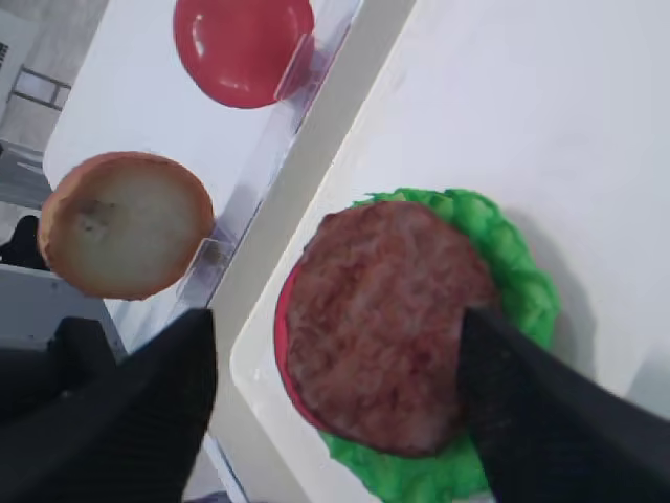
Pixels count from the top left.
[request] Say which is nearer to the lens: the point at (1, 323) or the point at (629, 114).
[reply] point at (629, 114)
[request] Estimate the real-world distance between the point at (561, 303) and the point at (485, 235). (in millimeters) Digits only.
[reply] 35
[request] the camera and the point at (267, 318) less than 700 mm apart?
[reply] Yes
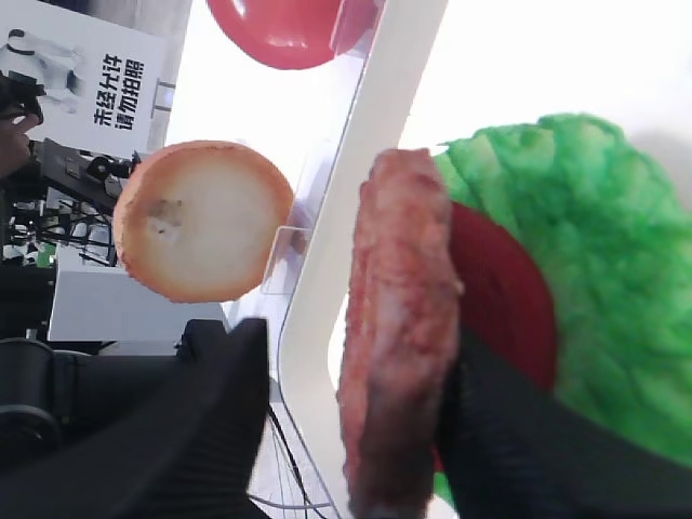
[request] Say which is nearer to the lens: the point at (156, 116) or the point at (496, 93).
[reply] point at (496, 93)
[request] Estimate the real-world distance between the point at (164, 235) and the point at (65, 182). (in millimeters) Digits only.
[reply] 897
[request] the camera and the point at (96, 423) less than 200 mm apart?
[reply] No
